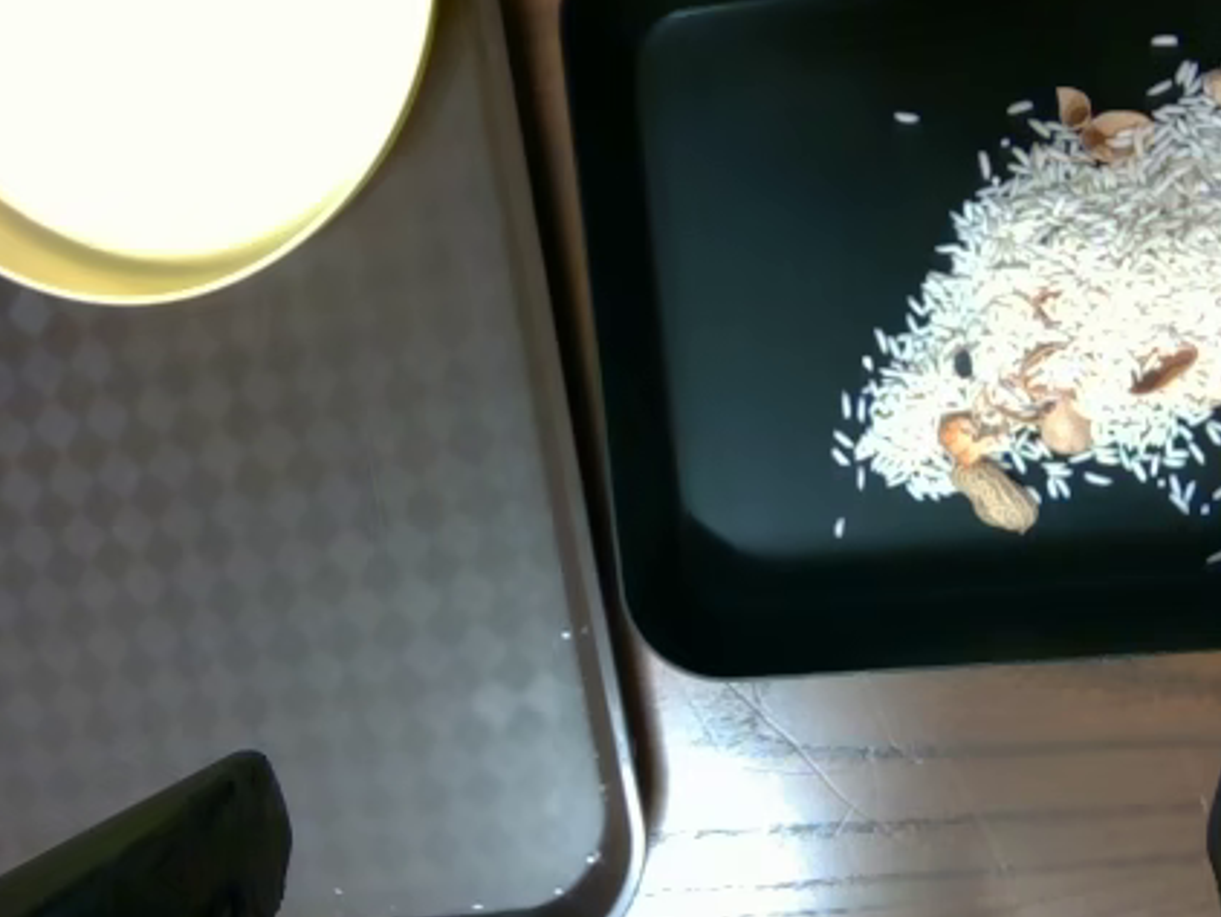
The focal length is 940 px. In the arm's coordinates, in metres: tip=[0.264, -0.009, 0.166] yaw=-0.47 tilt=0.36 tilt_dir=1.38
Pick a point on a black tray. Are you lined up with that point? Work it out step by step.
Black tray: at (739, 597)
Where the gripper would land: (797, 555)
Error right in the picture ≈ -0.017 m
Error up in the picture ≈ -0.013 m
Picture right, in the arm's axes = (cos(yaw), sin(yaw)) = (cos(-0.47), sin(-0.47)) = (0.892, -0.453)
Picture up, in the arm's axes = (-sin(yaw), cos(yaw)) = (0.453, 0.892)
Move = error right * picture right + error up * picture up = -0.017 * (0.892, -0.453) + (-0.013) * (0.453, 0.892) = (-0.021, -0.004) m
New position = tip + move = (0.264, -0.009) + (-0.021, -0.004) = (0.243, -0.013) m
Distance to move = sqrt((-0.021)^2 + (-0.004)^2) = 0.021 m
Lined up (within 0.02 m)? 0.021 >= 0.02, so no
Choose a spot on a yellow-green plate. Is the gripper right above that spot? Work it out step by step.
Yellow-green plate: at (102, 102)
Where the gripper would land: (797, 555)
Error right in the picture ≈ -0.205 m
Error up in the picture ≈ 0.132 m
Picture right, in the arm's axes = (cos(yaw), sin(yaw)) = (cos(-0.47), sin(-0.47)) = (0.892, -0.453)
Picture up, in the arm's axes = (-sin(yaw), cos(yaw)) = (0.453, 0.892)
Move = error right * picture right + error up * picture up = -0.205 * (0.892, -0.453) + 0.132 * (0.453, 0.892) = (-0.123, 0.211) m
New position = tip + move = (0.264, -0.009) + (-0.123, 0.211) = (0.141, 0.202) m
Distance to move = sqrt((-0.123)^2 + 0.211^2) = 0.244 m
Lined up (within 0.02 m)? 0.244 >= 0.02, so no
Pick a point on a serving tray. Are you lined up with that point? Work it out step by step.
Serving tray: at (192, 551)
Where the gripper would land: (797, 555)
Error right in the picture ≈ -0.188 m
Error up in the picture ≈ -0.003 m
Picture right, in the arm's axes = (cos(yaw), sin(yaw)) = (cos(-0.47), sin(-0.47)) = (0.892, -0.453)
Picture up, in the arm's axes = (-sin(yaw), cos(yaw)) = (0.453, 0.892)
Move = error right * picture right + error up * picture up = -0.188 * (0.892, -0.453) + (-0.003) * (0.453, 0.892) = (-0.169, 0.082) m
New position = tip + move = (0.264, -0.009) + (-0.169, 0.082) = (0.095, 0.073) m
Distance to move = sqrt((-0.169)^2 + 0.082^2) = 0.188 m
Lined up (within 0.02 m)? 0.188 >= 0.02, so no
